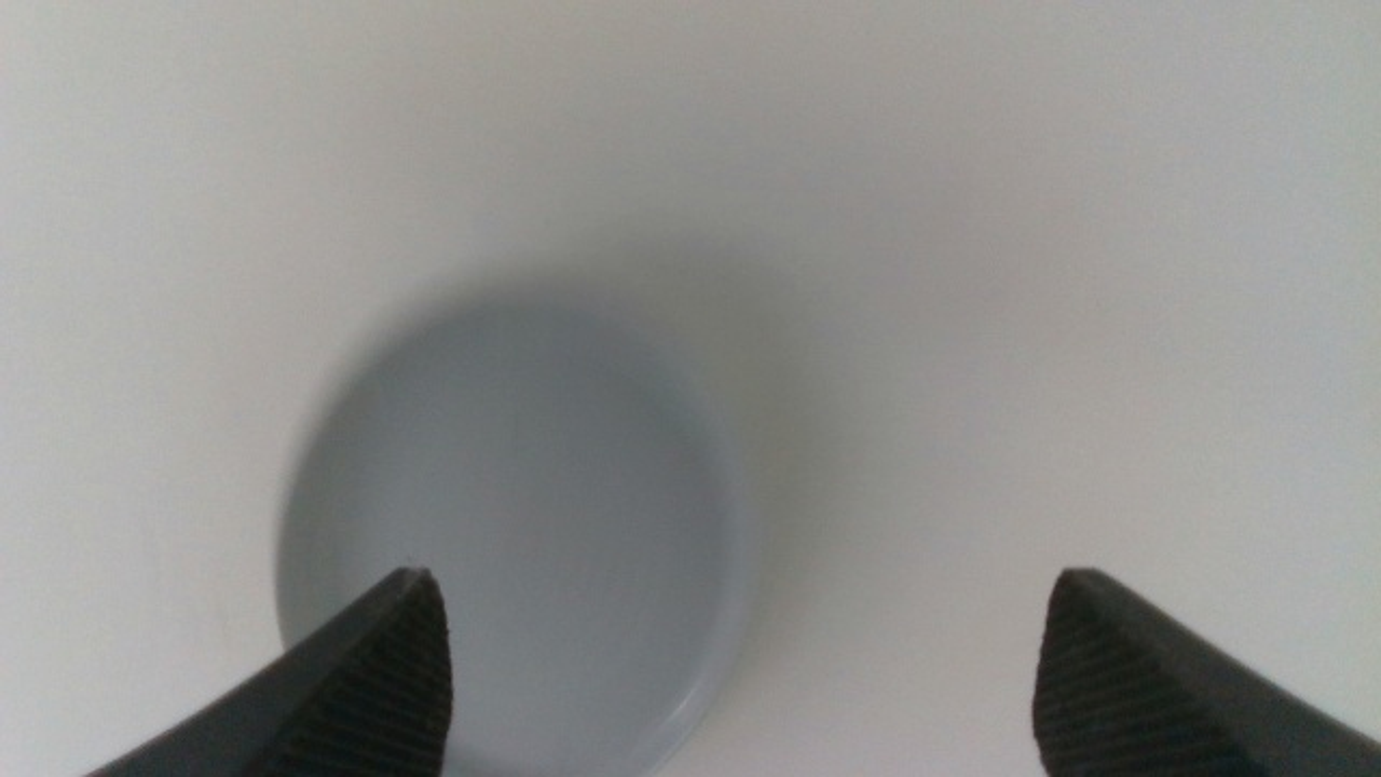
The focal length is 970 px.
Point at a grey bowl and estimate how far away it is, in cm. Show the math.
Position in the image: (521, 462)
Opposite edges: (348, 391), (712, 692)
Span in the image = sqrt((712 - 348)^2 + (692 - 391)^2) = 472 px
Real span: about 20.5 cm
Depth = focal length * real span / span in the image = 970 * 20.5 / 472 = 42.1 cm
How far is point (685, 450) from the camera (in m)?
0.388
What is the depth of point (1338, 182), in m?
0.357
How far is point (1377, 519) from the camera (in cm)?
33.1
